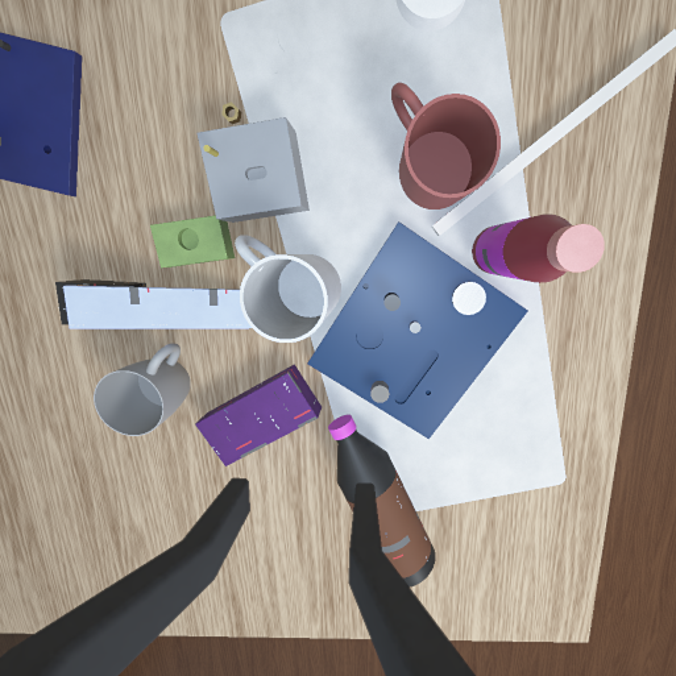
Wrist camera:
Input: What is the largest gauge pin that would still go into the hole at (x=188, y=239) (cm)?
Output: 2
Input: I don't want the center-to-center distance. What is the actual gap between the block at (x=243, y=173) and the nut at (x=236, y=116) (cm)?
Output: 2
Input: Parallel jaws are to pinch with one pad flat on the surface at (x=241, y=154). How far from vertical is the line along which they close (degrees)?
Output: 0
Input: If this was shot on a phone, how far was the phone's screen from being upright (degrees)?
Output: 74
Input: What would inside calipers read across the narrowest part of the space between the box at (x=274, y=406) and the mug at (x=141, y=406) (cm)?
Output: 3
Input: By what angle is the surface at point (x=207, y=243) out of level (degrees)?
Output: 0
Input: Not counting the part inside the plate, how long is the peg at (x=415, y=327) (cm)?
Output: 1
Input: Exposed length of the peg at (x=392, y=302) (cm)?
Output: 2
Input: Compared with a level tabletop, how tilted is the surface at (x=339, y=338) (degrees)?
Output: 0
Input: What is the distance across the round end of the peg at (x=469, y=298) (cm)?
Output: 4
